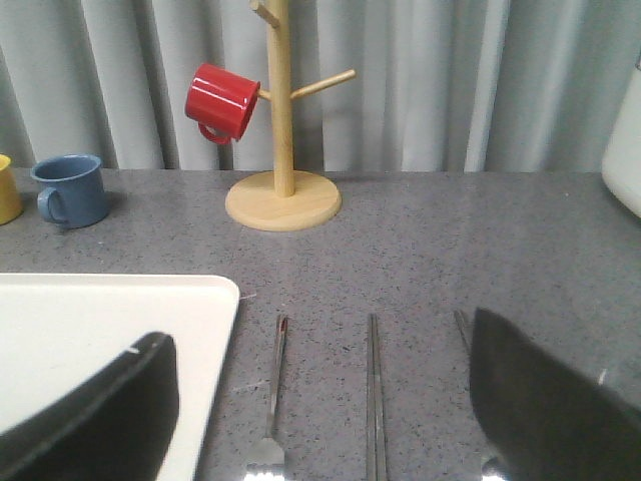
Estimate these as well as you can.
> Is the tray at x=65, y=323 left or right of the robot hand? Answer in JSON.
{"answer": "left"}
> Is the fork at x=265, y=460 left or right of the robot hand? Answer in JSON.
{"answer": "left"}
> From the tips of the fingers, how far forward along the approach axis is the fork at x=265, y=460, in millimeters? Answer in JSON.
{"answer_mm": 159}
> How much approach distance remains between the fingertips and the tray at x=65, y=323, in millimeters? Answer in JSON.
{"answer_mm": 290}
